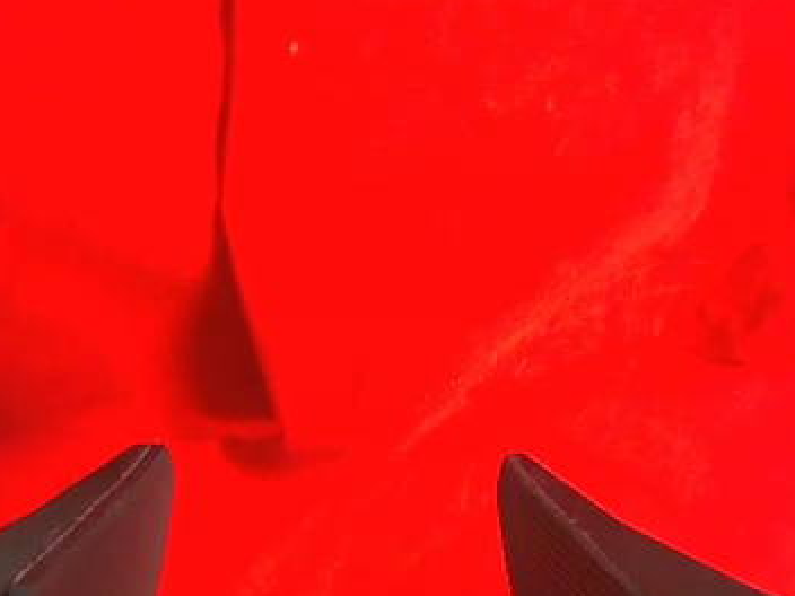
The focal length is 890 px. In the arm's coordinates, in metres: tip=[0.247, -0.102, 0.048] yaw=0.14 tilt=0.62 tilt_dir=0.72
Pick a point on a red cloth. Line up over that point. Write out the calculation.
Red cloth: pixel (7, 195)
Spot straight below the gripper: (251, 388)
Offset right in the image ≈ -0.037 m
Offset up in the image ≈ 0.047 m
Image right, in the arm's axes = (cos(yaw), sin(yaw)) = (cos(0.14), sin(0.14)) = (0.990, 0.140)
Image up, in the arm's axes = (-sin(yaw), cos(yaw)) = (-0.140, 0.990)
Move = offset right · image right + offset up · image up = -0.037 · (0.990, 0.140) + 0.047 · (-0.140, 0.990) = (-0.043, 0.041) m
Goal = tip + move = (0.247, -0.102) + (-0.043, 0.041) = (0.204, -0.061) m
Distance to move = √((-0.043)² + 0.041²) = 0.059 m
Lined up before moving (within 0.02 m)? 0.059 ≥ 0.02, so no
